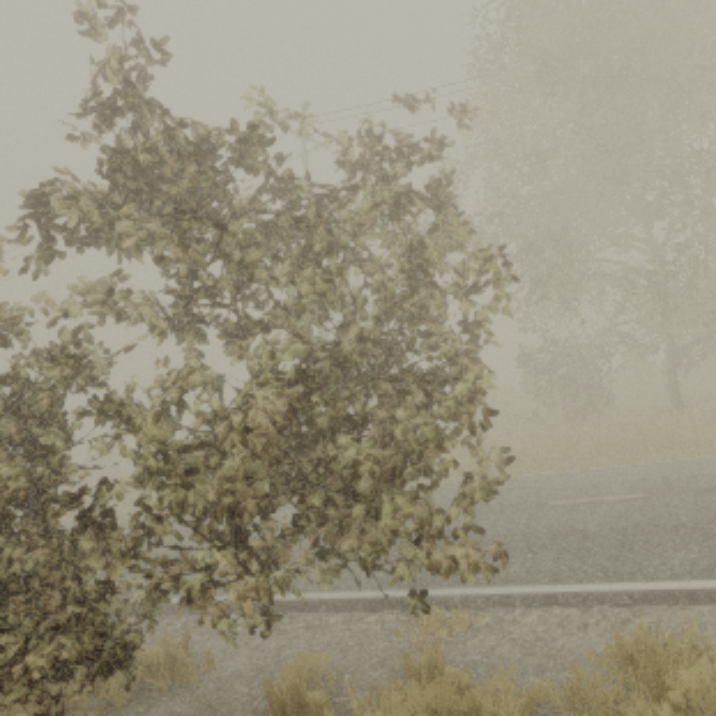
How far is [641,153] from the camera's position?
61.8 ft

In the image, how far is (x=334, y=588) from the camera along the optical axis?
10.1 m

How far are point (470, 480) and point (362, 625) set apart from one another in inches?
122

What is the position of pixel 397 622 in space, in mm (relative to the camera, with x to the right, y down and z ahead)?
(499, 2850, 8682)

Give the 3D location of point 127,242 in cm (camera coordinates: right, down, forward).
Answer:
(-160, -85, 542)

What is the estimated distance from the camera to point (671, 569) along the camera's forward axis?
7.84m

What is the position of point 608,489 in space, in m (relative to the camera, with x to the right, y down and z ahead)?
(4.16, 2.10, 12.08)

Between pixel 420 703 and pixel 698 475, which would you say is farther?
pixel 698 475

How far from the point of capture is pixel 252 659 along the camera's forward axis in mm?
8616

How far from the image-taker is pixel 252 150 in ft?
20.3

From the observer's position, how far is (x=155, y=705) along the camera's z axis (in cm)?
793

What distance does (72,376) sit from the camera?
579 centimetres

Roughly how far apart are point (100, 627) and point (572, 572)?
491 cm

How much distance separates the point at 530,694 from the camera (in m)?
5.53

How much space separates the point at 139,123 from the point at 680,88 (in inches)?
588

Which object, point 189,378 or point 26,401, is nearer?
point 189,378

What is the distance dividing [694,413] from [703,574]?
42.3 feet

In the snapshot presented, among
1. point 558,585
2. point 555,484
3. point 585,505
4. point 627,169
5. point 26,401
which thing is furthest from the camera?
point 627,169

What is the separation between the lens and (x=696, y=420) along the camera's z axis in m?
18.2

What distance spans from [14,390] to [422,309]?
3.60 metres

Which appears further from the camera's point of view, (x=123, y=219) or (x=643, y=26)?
(x=643, y=26)

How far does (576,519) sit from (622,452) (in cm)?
745

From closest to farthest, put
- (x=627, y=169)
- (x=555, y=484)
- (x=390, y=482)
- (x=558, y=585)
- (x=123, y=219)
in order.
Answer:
(x=123, y=219), (x=390, y=482), (x=558, y=585), (x=555, y=484), (x=627, y=169)
